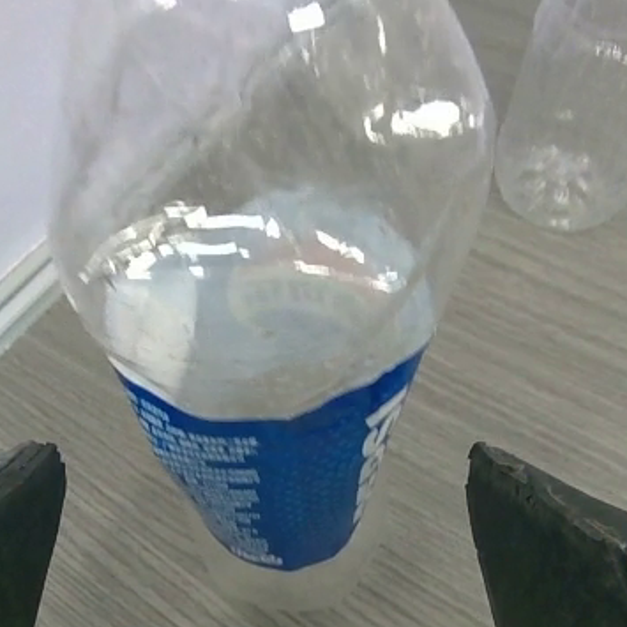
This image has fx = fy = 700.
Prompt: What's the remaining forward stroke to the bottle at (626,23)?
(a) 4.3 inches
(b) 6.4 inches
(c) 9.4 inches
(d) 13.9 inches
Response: (b)

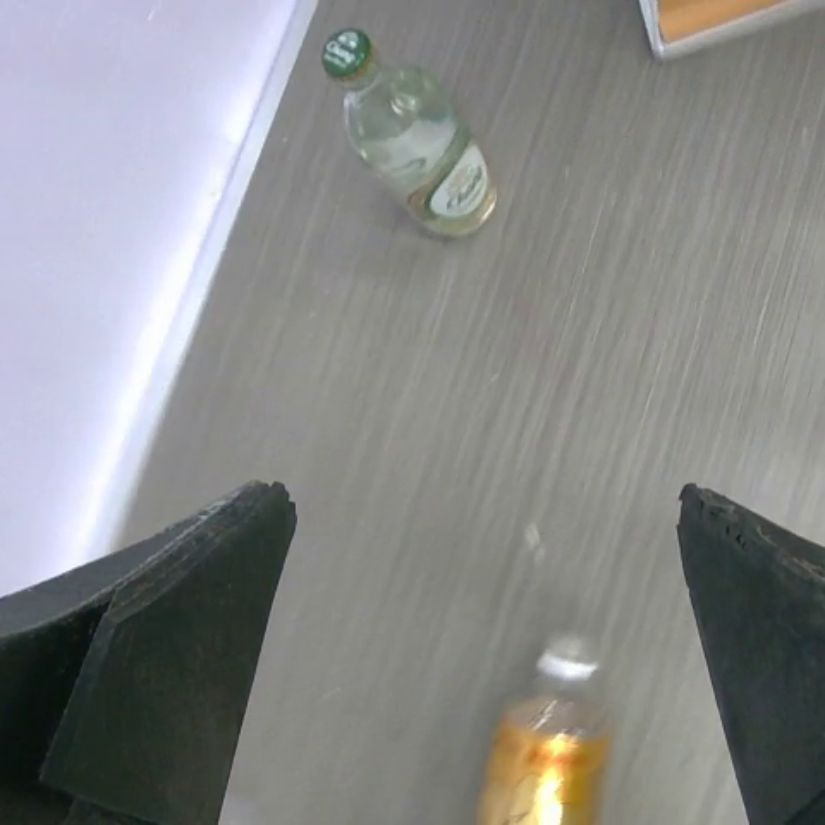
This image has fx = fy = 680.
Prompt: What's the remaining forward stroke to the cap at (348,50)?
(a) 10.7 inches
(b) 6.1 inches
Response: (a)

